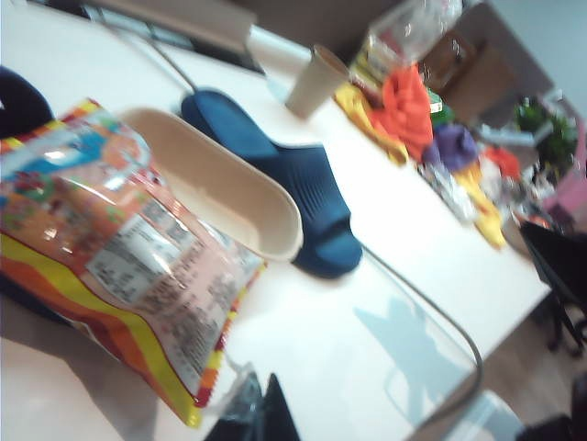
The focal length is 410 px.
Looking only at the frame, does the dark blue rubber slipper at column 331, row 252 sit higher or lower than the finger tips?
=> Higher.
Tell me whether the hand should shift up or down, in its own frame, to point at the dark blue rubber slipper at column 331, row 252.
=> Down.
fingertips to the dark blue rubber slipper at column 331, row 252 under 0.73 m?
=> Yes.
